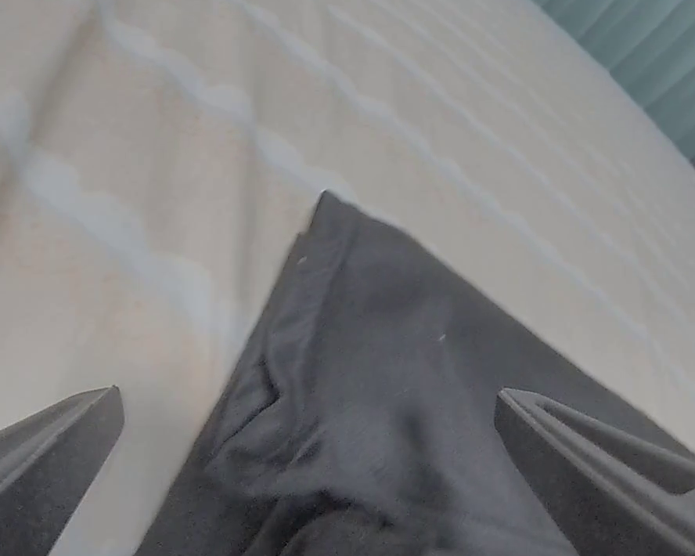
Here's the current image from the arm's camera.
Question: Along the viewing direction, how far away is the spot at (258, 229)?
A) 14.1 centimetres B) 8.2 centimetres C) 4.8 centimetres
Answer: A) 14.1 centimetres

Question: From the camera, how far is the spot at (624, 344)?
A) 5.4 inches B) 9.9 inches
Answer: B) 9.9 inches

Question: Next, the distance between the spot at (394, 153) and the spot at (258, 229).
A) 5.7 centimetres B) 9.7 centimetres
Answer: B) 9.7 centimetres

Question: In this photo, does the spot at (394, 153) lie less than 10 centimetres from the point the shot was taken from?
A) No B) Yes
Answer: A) No

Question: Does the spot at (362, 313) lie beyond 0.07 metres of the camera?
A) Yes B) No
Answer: A) Yes

